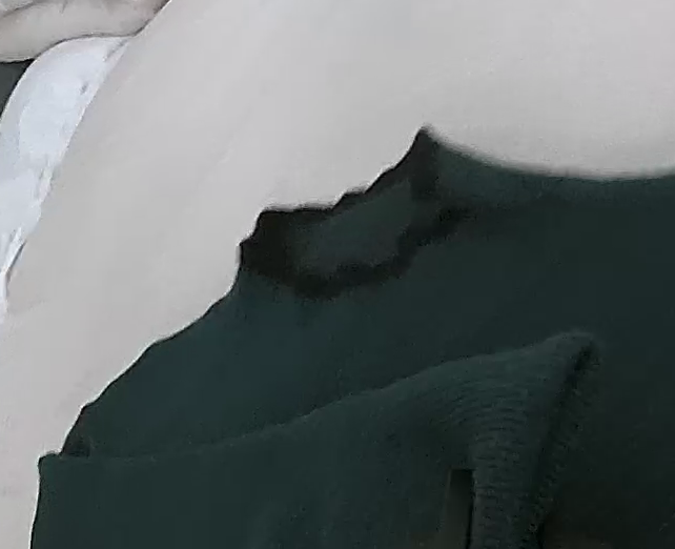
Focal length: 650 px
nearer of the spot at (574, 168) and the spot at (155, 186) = The spot at (574, 168).
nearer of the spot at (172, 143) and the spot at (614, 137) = The spot at (614, 137).
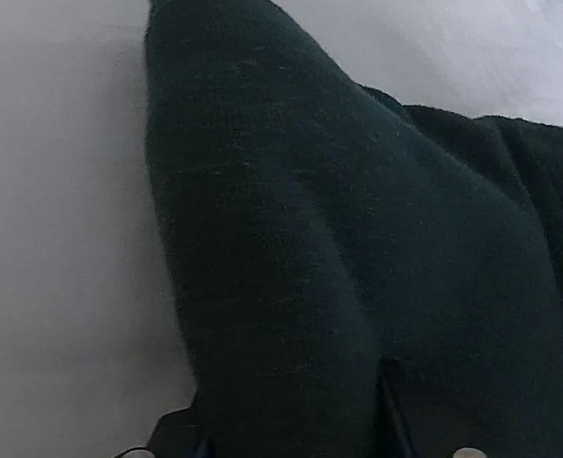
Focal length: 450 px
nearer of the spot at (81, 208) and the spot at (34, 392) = The spot at (34, 392).
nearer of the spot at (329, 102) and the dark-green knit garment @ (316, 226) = The dark-green knit garment @ (316, 226).
